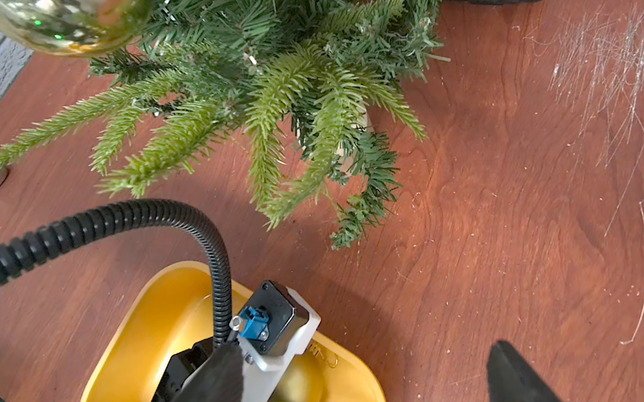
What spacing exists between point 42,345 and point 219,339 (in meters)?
0.341

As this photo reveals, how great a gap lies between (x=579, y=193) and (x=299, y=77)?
29.8cm

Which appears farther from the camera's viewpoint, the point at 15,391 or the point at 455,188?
the point at 15,391

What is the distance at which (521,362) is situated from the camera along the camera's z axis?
8.3 centimetres

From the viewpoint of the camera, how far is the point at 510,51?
385 millimetres

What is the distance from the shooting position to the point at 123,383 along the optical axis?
1.295 feet

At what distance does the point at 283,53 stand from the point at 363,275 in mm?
242

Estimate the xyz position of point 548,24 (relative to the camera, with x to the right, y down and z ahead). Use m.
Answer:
(0.253, -0.184, 0.380)

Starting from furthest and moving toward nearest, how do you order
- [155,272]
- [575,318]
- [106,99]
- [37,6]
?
[155,272], [575,318], [106,99], [37,6]

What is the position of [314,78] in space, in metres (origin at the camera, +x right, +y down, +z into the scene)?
(-0.003, -0.055, 0.179)

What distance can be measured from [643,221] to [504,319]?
0.146 m

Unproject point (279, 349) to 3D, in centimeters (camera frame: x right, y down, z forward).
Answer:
(-2.4, 8.1, 24.9)

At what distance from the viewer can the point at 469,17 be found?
411mm

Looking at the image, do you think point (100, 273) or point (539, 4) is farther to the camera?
point (100, 273)

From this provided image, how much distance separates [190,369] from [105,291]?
9.93 inches

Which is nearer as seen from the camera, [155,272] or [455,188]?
[455,188]

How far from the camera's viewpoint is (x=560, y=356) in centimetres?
30.9

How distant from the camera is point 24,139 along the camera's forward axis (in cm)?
23.4

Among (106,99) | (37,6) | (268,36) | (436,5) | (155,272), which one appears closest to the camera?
(37,6)

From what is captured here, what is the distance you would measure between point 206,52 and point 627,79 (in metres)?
0.398

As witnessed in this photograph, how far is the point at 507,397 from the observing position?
3.37 inches

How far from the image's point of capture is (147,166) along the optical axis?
15.0cm

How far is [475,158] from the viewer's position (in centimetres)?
36.9
